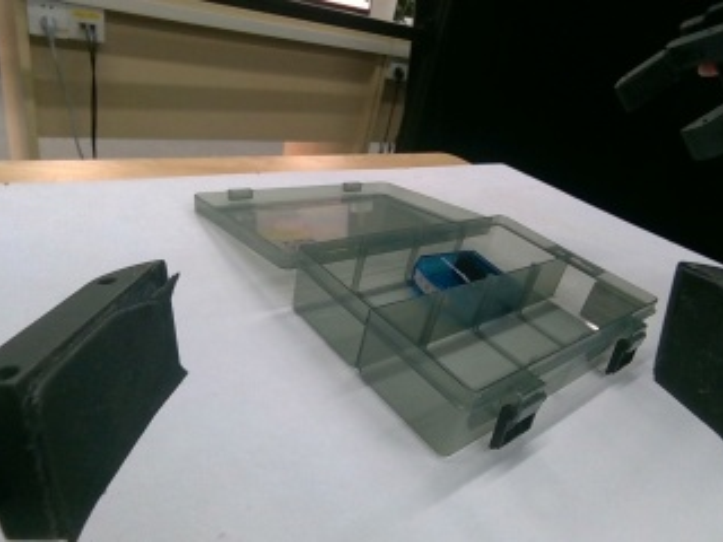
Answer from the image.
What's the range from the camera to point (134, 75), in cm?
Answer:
137.5
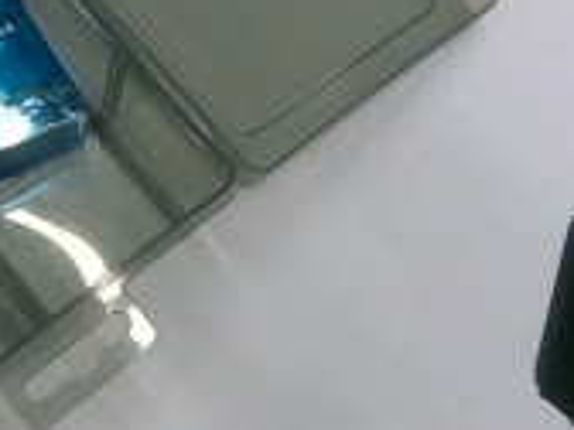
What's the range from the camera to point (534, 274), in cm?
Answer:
27.5
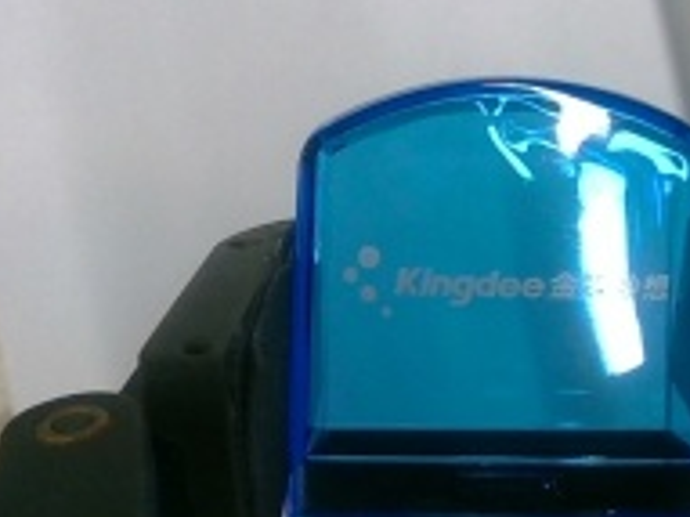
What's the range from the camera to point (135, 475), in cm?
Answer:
6.7
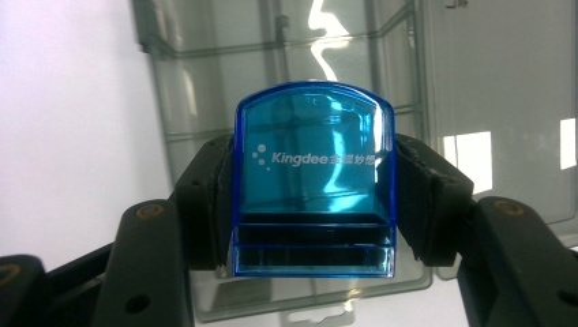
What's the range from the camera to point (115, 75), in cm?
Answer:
17.7
